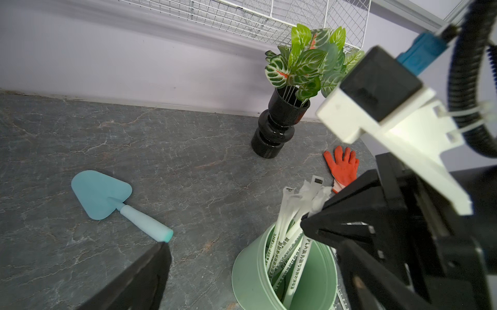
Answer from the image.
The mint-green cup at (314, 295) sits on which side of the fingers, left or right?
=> right
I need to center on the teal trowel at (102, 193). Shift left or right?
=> left
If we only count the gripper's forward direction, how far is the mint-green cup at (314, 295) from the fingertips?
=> 65 mm
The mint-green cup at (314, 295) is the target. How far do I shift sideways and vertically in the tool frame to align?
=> right by 86 mm, then down by 178 mm
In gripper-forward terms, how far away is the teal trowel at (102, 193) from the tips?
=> 197 mm
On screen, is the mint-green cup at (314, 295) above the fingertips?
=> no
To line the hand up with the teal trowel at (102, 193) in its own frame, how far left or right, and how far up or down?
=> left by 277 mm, then down by 122 mm
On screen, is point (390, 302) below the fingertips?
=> yes
